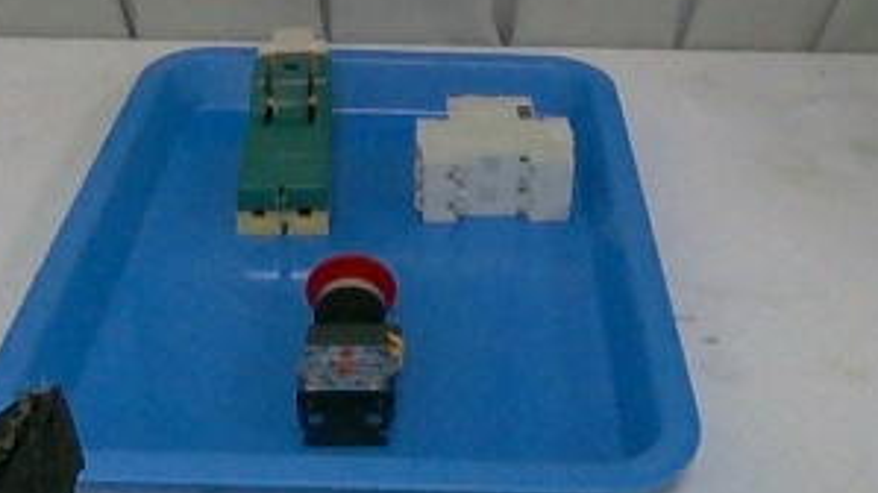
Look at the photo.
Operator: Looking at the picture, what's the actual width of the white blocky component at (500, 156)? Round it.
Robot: 8 centimetres
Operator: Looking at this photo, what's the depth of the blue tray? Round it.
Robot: 48 centimetres
